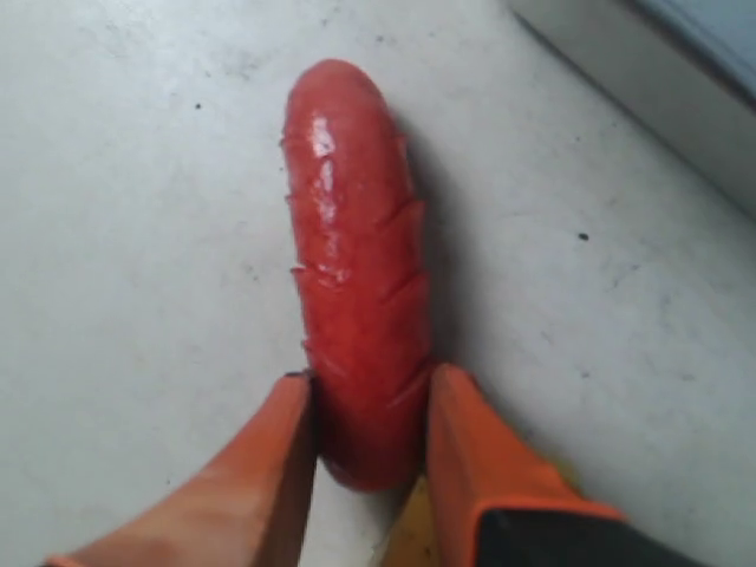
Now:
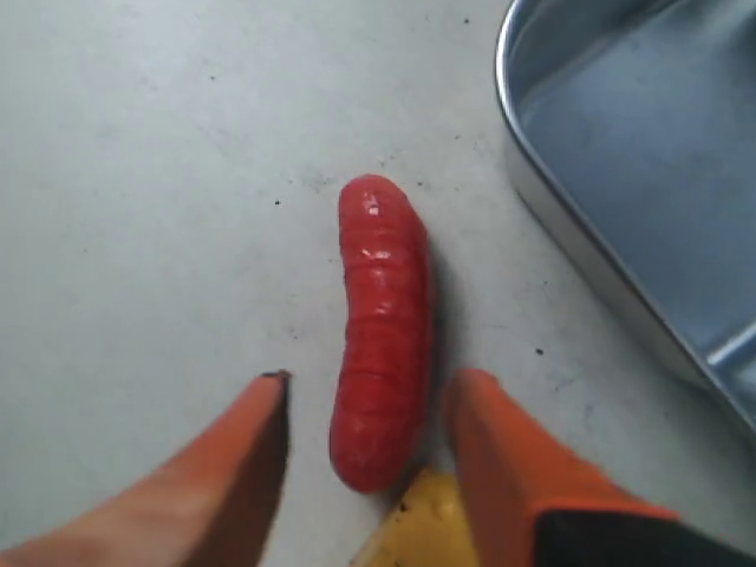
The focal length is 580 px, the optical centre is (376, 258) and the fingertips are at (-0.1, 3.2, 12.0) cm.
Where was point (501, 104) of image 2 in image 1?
out of view
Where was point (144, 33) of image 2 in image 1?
out of view
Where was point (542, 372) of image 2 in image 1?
[591, 264]
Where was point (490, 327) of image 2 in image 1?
[508, 217]
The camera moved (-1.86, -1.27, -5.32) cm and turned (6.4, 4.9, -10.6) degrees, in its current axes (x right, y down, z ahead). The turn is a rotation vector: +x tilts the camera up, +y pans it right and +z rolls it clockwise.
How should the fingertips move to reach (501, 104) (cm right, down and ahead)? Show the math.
Same point in image 1: out of view, so can't triangulate
Depth ≈ 14.1 cm
Right of the camera = (x − centre x) × depth / focal length = (501 − 376) × 14.1 / 580 = 3.0 cm
Down from the camera = (y − centre y) × depth / focal length = (104 − 258) × 14.1 / 580 = -3.7 cm
Offset = (right, down, depth) − fingertips = (3.0, -3.7, 14.1) − (-0.1, 3.2, 12.0) = (3.1, -6.9, 2.1) cm
Between the fingers? no
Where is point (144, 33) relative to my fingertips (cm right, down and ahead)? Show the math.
Same point in image 1: out of view, so can't triangulate
Depth ≈ 22.5 cm
Right of the camera ≈ -8.9 cm
Down from the camera ≈ -8.6 cm
Offset = (right, down, depth) − fingertips = (-8.9, -8.6, 22.5) − (-0.1, 3.2, 12.0) = (-8.8, -11.8, 10.5) cm
Between the fingers? no
